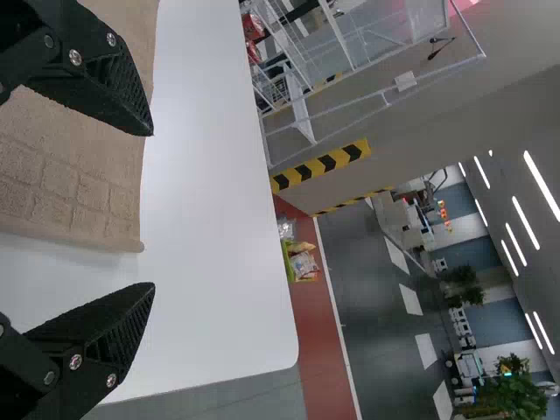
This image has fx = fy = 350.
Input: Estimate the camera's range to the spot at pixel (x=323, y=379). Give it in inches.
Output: 92.5 inches.
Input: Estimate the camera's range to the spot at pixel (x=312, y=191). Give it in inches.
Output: 107.6 inches.
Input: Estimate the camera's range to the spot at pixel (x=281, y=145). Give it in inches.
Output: 103.4 inches.
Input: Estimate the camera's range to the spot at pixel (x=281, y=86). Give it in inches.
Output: 98.2 inches.
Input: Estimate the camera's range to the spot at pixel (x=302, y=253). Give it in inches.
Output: 83.6 inches.
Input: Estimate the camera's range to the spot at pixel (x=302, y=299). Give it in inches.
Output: 97.6 inches.
